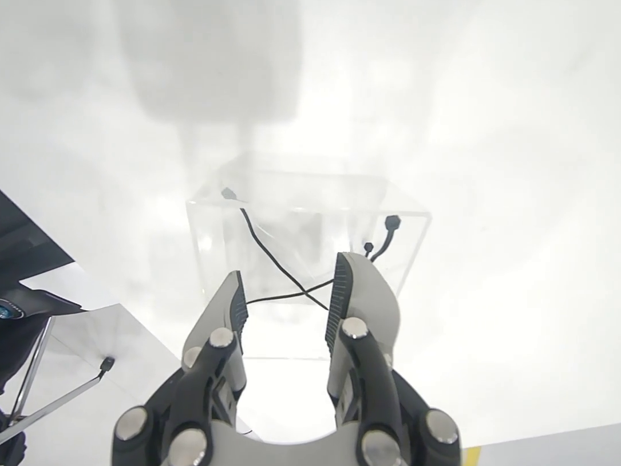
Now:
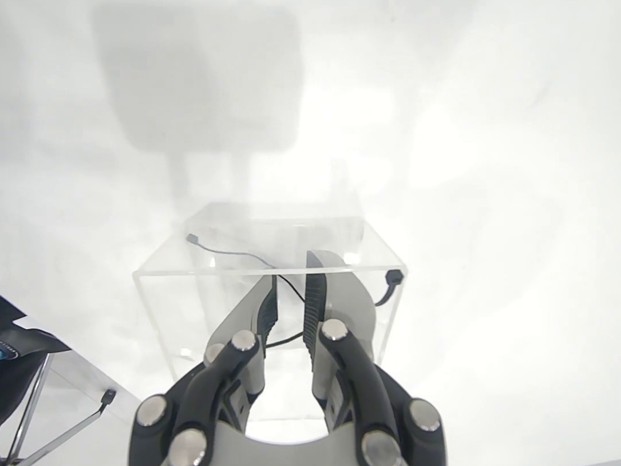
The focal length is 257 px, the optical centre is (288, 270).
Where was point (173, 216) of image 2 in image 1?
[209, 164]
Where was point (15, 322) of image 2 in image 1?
[22, 281]
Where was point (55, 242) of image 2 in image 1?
[96, 184]
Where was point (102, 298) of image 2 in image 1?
[134, 243]
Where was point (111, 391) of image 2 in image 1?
[110, 359]
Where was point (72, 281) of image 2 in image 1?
[109, 224]
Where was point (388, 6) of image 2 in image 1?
out of view
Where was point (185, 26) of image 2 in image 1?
out of view
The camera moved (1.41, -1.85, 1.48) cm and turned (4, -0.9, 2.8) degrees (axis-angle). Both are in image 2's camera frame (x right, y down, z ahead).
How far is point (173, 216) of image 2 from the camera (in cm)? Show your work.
Match in image 1: (209, 164)
Lens distortion: small
With the camera's turn undone = (209, 164) rotated by (-4, 0.9, -2.8) degrees = (211, 189)
Disparity in x = 211 − 173 = 38 px
Pixels from centre = 211 − 288 = -77 px
Depth = (focal length × move right − pixels from centre × move ahead) ÷ disparity = (257 × 1.41 − (-77) × 1.48) ÷ 38 = (362.37 − (-113.96)) ÷ 38 = 476.33 ÷ 38 = 12.5 cm
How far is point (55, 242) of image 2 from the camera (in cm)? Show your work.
Match in image 1: (96, 184)
Lens distortion: small
With the camera's turn undone = (96, 184) rotated by (-4, 0.9, -2.8) degrees = (102, 213)
Disparity in x = 102 − 55 = 47 px
Pixels from centre = 102 − 288 = -186 px
Depth = (focal length × move right − pixels from centre × move ahead) ÷ disparity = (257 × 1.41 − (-186) × 1.48) ÷ 47 = (362.37 − (-275.28)) ÷ 47 = 637.65 ÷ 47 = 13.6 cm
